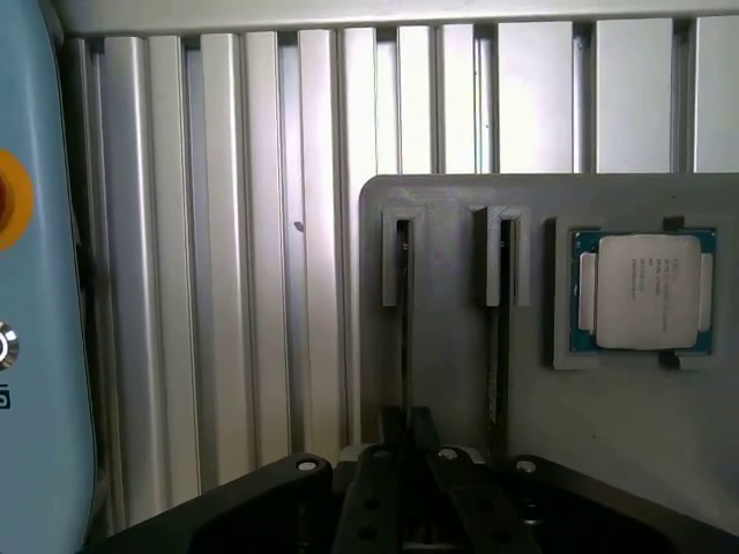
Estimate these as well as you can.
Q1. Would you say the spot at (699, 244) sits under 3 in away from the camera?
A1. No.

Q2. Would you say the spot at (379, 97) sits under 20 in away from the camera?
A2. Yes.

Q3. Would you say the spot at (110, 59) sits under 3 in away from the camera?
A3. No.

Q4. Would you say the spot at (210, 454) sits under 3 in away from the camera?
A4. No.

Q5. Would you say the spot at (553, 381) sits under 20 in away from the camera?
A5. Yes.

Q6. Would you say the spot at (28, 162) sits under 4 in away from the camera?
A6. No.

